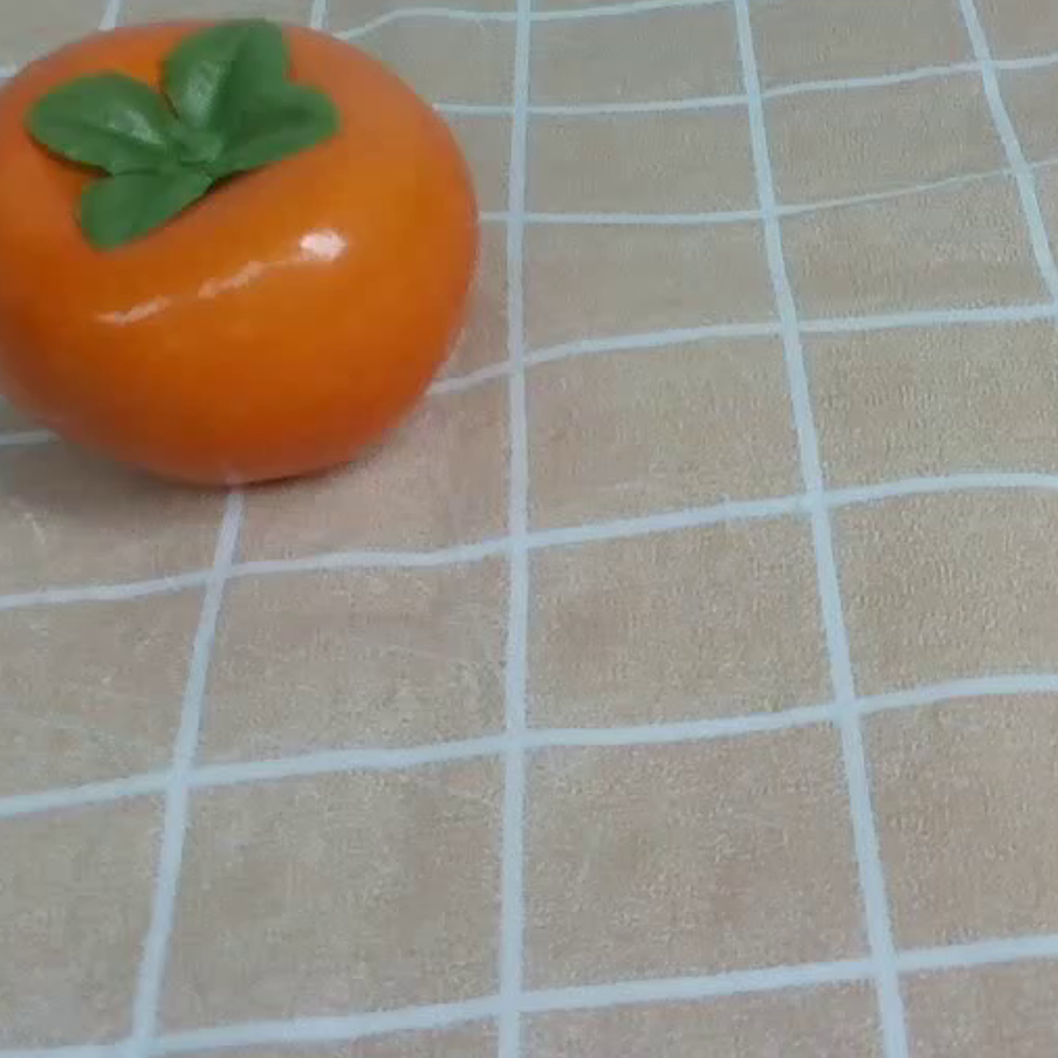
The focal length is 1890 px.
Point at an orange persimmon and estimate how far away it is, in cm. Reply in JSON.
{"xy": [209, 259], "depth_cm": 28.0}
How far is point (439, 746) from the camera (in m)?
0.273
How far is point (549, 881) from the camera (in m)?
0.255
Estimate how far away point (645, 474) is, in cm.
30.8
